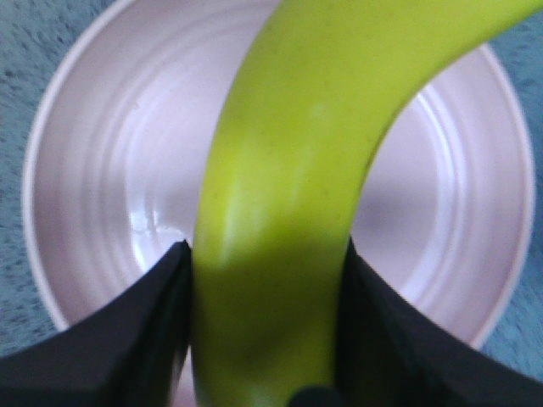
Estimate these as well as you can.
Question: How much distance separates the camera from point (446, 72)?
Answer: About 17.1 centimeters.

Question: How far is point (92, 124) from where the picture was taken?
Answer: About 16.4 centimeters.

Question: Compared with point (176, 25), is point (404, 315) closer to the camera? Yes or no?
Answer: Yes.

